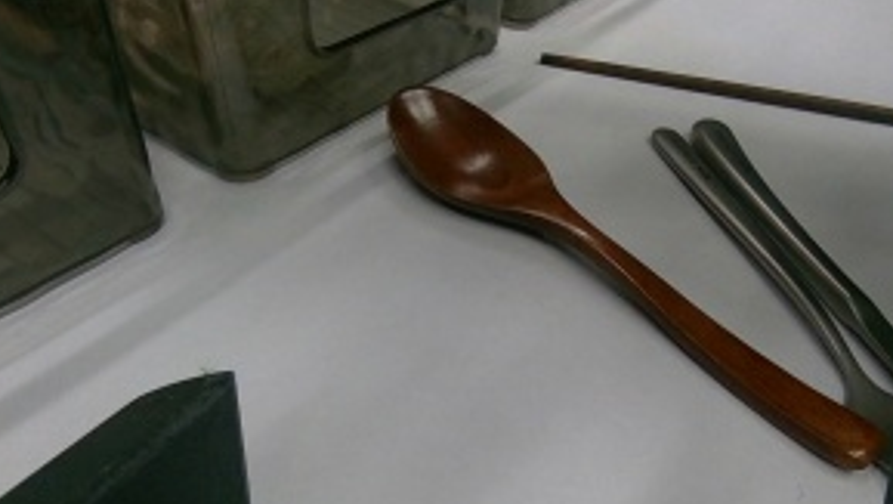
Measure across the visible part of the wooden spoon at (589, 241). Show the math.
Real size ≈ 17.6 cm
Endpoints: (390, 106), (881, 439)
Size in the image = √((881 − 390)² + (439 − 106)²) = 593 px
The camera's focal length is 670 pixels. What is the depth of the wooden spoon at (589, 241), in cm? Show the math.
Depth = focal length × real size / size in the image = 670 × 17.6 / 593 = 19.9 cm
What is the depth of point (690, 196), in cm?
23.9
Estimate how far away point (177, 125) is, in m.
0.211
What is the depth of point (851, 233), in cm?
23.6
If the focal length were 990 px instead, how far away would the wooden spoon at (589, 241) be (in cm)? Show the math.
Depth = focal length × real size / size in the image = 990 × 17.6 / 593 = 29.4 cm
